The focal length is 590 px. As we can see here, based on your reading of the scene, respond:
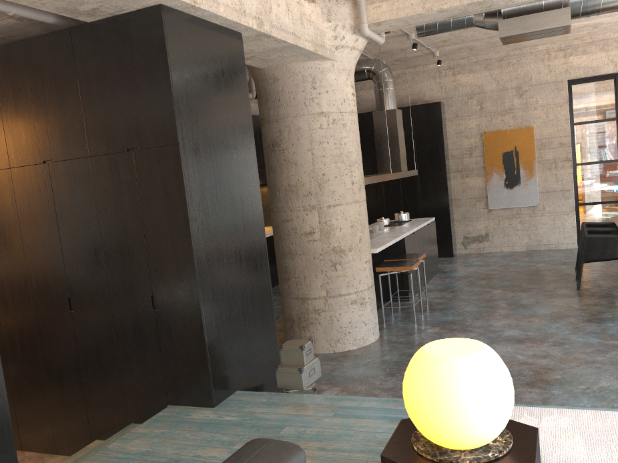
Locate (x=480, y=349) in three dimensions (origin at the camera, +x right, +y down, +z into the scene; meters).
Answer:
(0.70, 0.49, 2.41)

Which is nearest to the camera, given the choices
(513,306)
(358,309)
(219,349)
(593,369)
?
(219,349)

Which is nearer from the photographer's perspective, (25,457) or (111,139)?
(111,139)

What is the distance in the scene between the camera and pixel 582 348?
18.1 ft

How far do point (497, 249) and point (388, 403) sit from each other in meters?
8.65

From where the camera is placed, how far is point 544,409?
3.26 m

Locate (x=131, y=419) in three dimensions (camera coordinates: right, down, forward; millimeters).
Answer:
(-1243, 1318, 4153)

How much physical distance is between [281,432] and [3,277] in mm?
2520

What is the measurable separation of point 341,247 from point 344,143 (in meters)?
1.09

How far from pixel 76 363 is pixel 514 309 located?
508 cm

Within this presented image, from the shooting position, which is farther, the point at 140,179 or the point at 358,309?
the point at 358,309

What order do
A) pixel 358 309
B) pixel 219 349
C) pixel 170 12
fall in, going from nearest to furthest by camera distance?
pixel 170 12 → pixel 219 349 → pixel 358 309

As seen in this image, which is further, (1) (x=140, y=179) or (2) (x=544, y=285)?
(2) (x=544, y=285)

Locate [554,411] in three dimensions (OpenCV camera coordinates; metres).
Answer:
(1.35, 0.99, 3.23)

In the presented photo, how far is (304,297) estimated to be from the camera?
6.28 m

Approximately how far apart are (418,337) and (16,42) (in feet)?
15.4

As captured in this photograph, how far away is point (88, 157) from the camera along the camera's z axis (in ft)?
13.1

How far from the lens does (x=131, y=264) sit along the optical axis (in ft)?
13.0

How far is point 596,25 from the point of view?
31.3 ft

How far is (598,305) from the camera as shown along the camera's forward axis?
6.96 m

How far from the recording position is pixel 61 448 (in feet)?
14.6

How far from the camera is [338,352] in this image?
626cm

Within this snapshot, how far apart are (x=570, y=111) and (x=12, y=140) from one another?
32.3 feet
